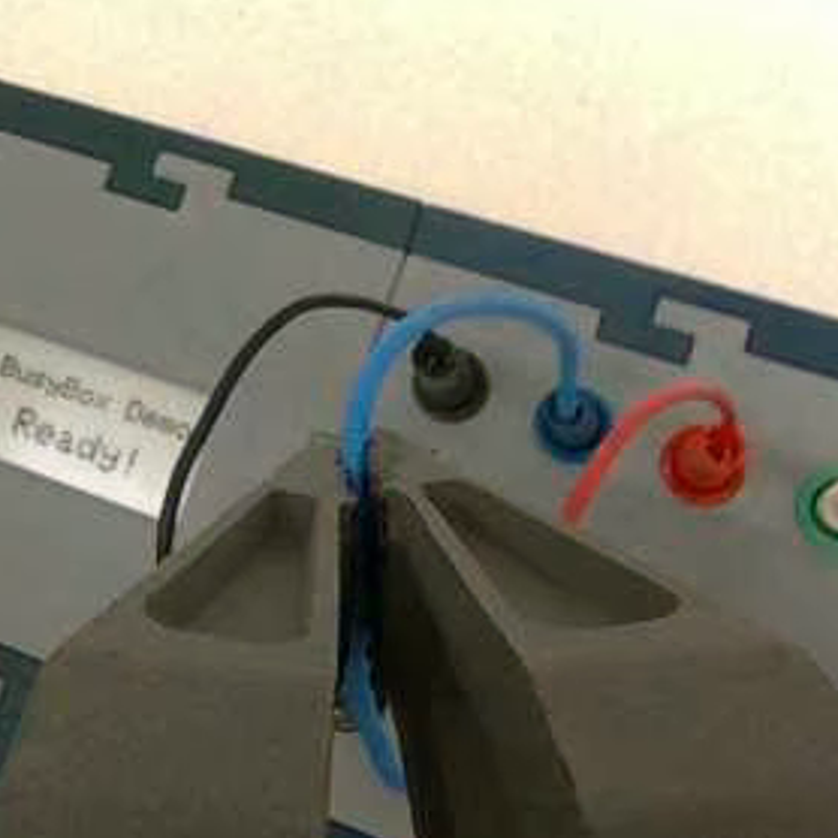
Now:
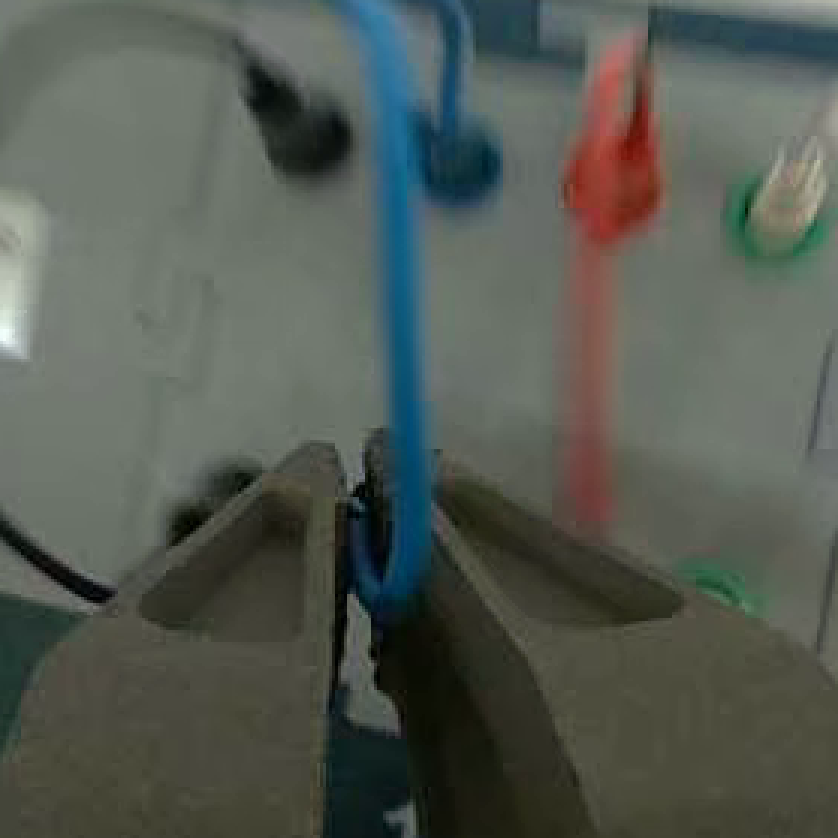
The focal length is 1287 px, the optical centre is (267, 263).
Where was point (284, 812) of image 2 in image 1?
on the gripper
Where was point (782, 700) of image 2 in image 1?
on the gripper
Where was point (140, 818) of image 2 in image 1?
on the gripper
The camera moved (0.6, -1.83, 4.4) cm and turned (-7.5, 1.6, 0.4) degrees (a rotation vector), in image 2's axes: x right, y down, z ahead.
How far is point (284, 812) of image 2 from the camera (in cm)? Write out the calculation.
In image 1: it moves with the camera, so can't triangulate
Depth ≈ 7.0 cm
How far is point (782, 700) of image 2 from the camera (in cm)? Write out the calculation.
In image 1: it moves with the camera, so can't triangulate
Depth ≈ 7.8 cm
